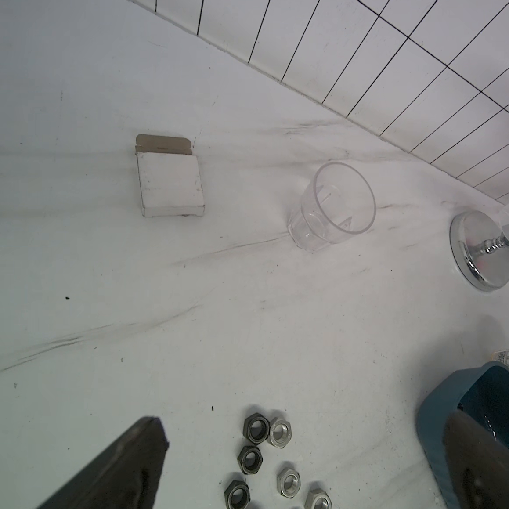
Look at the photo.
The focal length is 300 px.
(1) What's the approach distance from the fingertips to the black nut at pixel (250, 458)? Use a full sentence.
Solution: The gripper's remaining advance to be level with the black nut at pixel (250, 458) is 4.5 inches.
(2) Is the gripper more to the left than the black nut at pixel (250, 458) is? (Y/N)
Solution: N.
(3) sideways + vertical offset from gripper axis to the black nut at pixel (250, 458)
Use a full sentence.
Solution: The sideways and vertical offset from the gripper's axis to the black nut at pixel (250, 458) is 1.6 inches left and 8.2 inches down.
